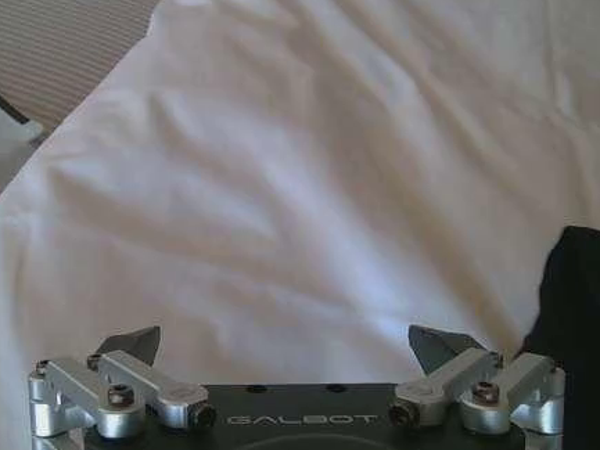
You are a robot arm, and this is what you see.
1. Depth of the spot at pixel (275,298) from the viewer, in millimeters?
Approx. 262 mm
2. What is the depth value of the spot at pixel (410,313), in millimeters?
Approx. 268 mm
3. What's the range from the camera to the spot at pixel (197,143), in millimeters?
Approx. 307 mm
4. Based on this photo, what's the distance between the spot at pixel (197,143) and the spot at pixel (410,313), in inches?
Approx. 5.8 in
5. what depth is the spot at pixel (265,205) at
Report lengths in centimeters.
Approx. 29.1 cm
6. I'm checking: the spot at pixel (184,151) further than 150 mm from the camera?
Yes
